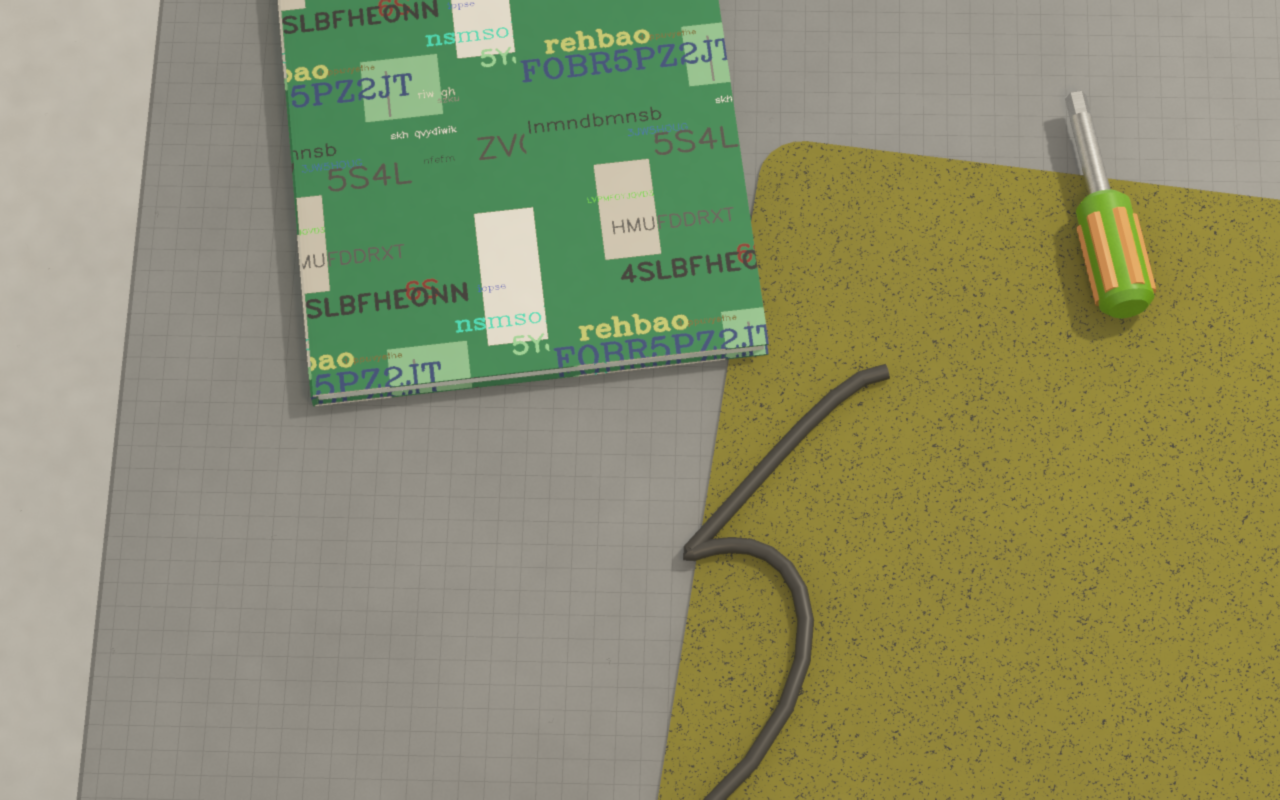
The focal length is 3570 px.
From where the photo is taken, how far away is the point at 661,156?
1360 mm

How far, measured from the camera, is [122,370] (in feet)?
4.394

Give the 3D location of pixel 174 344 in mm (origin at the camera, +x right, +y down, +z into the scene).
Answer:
(-175, -21, 1342)

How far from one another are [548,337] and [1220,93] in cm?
28.0

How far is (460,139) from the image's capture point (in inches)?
53.75

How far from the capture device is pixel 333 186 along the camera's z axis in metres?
1.358

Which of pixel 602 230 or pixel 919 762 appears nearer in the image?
pixel 919 762

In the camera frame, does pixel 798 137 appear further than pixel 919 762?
Yes

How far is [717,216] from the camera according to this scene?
1.348 meters

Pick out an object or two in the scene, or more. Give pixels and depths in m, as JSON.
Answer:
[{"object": "screwdriver", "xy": [1108, 227], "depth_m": 1.328}]

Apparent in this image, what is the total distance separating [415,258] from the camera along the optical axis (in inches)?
52.89

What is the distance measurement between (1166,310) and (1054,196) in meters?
0.063

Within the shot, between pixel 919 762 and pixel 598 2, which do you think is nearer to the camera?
pixel 919 762

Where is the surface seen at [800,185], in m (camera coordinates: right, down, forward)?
(0.061, -0.082, 1.364)

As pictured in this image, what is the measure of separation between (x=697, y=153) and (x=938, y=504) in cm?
16.8

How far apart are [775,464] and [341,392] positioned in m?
0.163

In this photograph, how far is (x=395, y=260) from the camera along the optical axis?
1.343 m

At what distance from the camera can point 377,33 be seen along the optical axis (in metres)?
1.387
